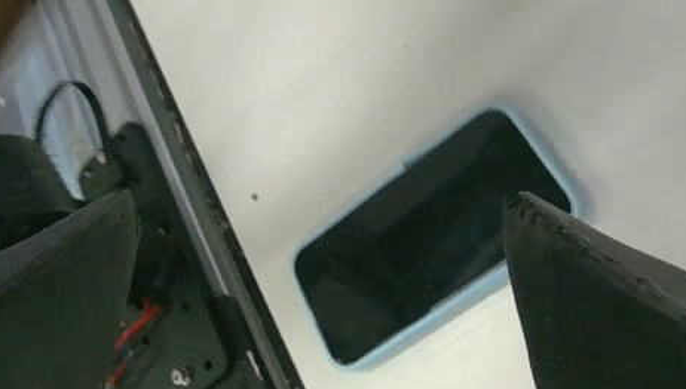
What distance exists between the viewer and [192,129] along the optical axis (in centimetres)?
43.9

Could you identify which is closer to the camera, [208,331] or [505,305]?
[505,305]

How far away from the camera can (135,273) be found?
395 mm

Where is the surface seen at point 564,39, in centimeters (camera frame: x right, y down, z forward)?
(10.9, -7.7, 31.3)

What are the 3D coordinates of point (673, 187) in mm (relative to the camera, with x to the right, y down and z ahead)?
(142, -3, 280)

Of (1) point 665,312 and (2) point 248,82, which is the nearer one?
(1) point 665,312

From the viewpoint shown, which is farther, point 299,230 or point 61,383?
point 299,230

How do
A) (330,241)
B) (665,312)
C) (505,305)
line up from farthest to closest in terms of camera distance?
(330,241)
(505,305)
(665,312)

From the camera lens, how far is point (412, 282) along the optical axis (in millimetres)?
325

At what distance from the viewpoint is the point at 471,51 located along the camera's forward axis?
33.7 cm

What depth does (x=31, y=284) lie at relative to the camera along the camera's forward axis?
0.315ft

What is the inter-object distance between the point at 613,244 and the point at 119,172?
398mm

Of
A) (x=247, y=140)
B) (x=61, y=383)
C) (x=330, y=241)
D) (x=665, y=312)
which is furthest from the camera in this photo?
(x=247, y=140)

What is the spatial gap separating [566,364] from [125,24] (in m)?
0.469

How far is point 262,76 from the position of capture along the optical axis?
41.2 cm

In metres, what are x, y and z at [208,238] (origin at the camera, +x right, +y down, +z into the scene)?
(-0.087, 0.027, 0.415)

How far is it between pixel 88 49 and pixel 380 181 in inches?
11.99

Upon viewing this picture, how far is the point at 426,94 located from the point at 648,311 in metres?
0.272

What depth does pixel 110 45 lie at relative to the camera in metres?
0.502

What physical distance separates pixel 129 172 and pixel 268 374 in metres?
0.176

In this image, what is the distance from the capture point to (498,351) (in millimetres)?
310

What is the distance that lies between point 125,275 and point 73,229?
0.030 meters

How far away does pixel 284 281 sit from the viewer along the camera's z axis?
1.246ft
